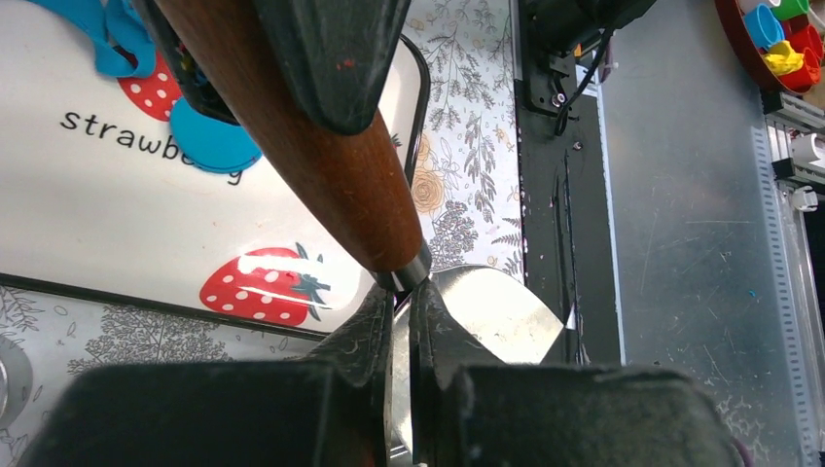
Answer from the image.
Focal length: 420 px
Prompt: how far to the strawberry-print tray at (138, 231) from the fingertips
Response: 0.211 meters

